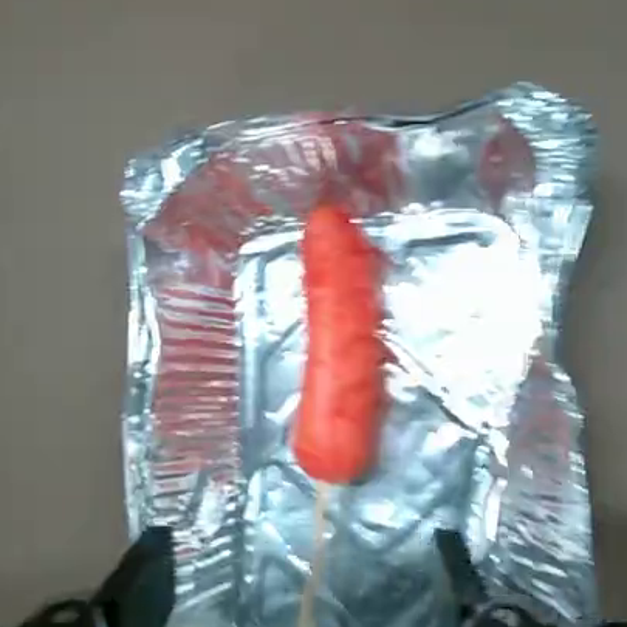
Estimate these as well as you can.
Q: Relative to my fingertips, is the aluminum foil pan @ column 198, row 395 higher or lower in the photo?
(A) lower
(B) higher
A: (B)
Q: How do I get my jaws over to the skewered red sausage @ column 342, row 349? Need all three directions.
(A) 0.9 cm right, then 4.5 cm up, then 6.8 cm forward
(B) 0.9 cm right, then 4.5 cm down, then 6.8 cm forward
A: (A)
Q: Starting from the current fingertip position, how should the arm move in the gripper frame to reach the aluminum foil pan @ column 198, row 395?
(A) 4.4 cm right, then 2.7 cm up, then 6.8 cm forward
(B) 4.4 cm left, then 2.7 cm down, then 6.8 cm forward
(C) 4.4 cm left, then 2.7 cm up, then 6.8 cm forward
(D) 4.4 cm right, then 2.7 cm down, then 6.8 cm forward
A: (C)
